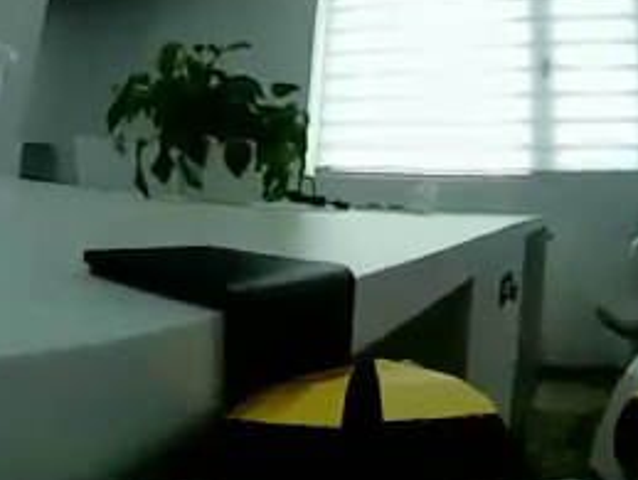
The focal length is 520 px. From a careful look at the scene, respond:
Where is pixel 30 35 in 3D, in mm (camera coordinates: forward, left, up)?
(2752, 1864, 1165)

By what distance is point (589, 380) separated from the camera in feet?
6.68

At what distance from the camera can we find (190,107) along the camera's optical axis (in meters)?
0.95

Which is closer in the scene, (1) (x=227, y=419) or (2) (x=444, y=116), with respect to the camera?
(1) (x=227, y=419)

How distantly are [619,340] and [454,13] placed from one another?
5.975ft

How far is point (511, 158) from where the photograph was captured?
7.604ft

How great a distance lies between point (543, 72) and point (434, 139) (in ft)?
2.07

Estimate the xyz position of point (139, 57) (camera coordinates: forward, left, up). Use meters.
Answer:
(3.315, 1.276, 1.204)

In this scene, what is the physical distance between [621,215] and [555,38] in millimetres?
914

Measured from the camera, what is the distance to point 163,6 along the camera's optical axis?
3233 millimetres

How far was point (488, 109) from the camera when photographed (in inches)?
92.76

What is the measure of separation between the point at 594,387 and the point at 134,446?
2.28m

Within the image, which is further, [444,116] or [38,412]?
[444,116]

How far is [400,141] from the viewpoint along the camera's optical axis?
257.3 centimetres

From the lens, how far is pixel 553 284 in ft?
7.27

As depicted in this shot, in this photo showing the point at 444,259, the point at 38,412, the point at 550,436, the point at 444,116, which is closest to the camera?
the point at 38,412

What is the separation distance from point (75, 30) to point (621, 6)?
3934mm

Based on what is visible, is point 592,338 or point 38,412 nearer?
point 38,412

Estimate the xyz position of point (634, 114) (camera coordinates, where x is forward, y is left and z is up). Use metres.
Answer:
(2.033, -1.450, 0.511)

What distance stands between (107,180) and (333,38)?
5.725 ft

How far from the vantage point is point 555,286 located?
7.261ft

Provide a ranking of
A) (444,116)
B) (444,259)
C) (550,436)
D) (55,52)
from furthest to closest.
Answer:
(55,52), (444,116), (550,436), (444,259)

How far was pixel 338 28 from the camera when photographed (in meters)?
2.72
